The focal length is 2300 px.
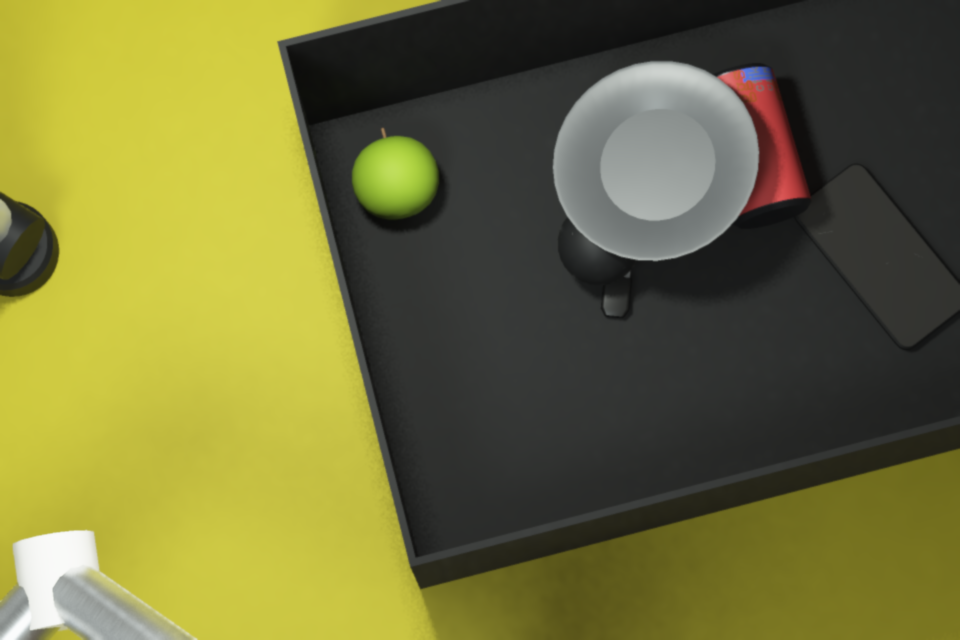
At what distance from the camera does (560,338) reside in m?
1.874

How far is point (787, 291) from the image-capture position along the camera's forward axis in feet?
6.169

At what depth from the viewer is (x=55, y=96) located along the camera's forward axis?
6.295 ft

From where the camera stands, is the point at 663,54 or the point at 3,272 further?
the point at 663,54

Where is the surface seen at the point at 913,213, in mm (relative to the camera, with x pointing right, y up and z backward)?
(357, 88, -1892)

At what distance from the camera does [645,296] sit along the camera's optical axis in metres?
1.880

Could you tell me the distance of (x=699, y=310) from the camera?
1.878 meters

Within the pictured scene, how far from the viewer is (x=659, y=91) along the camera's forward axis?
1834mm

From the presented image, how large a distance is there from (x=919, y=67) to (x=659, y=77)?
23.8cm

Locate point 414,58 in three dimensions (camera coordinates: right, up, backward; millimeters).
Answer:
(-51, 205, -1805)

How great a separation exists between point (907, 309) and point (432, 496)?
0.414 metres

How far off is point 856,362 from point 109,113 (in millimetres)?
650

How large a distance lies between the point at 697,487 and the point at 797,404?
0.257m

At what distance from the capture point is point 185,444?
1863 millimetres

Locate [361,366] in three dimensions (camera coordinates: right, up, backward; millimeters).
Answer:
(-85, -33, -1651)

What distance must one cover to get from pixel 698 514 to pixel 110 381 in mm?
488

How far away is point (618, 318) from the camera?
6.158 ft

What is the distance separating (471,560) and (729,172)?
14.63 inches

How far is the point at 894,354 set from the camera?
6.135ft
